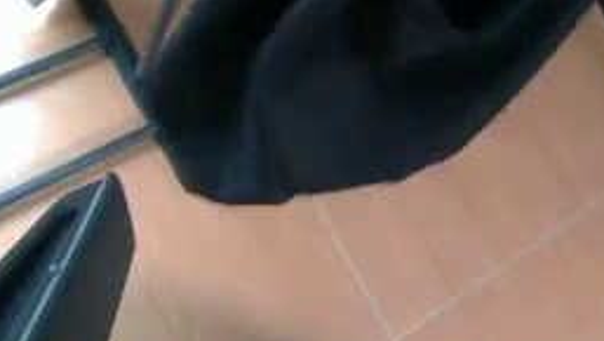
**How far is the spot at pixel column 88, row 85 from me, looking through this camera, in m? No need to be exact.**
Roughly 1.27 m

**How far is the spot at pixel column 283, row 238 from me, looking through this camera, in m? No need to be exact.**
Roughly 1.30 m

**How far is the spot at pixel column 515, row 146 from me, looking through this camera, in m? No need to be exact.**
Roughly 1.51 m

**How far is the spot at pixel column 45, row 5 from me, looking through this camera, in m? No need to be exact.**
Roughly 1.26 m

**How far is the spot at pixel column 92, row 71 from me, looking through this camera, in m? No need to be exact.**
Roughly 1.27 m

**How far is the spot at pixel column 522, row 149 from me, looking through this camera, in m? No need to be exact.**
Roughly 1.52 m

